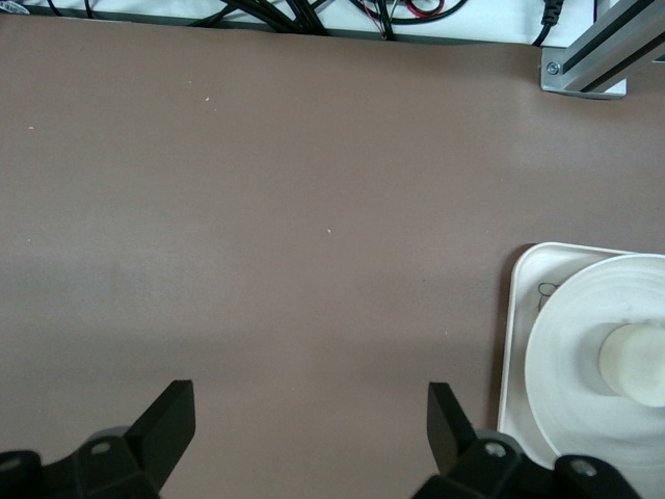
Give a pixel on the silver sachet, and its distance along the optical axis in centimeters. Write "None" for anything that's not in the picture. None
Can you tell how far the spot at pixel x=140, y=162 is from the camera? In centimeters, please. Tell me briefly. Seen from the camera, the spot at pixel x=140, y=162 lies at a depth of 35.4 cm.
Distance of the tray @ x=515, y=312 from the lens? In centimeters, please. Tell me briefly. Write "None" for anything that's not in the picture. The tray @ x=515, y=312 is at a depth of 35.7 cm.
